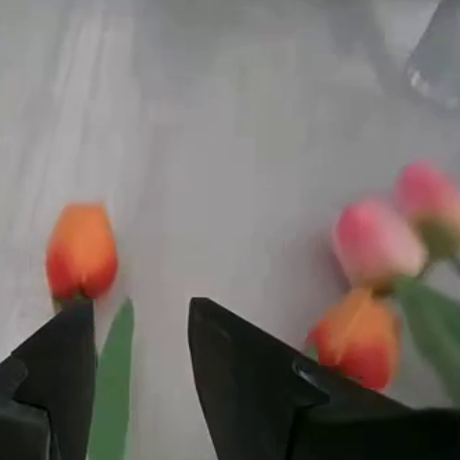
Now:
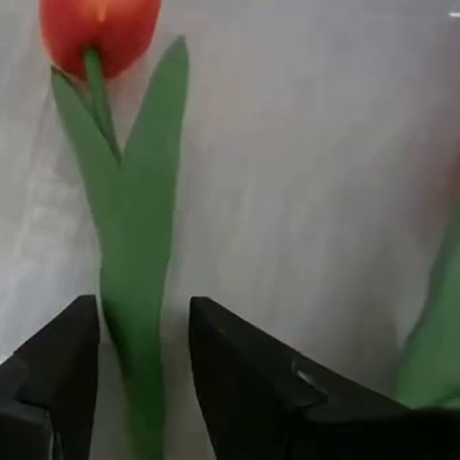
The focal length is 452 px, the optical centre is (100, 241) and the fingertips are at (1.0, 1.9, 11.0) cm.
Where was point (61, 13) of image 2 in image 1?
[61, 274]
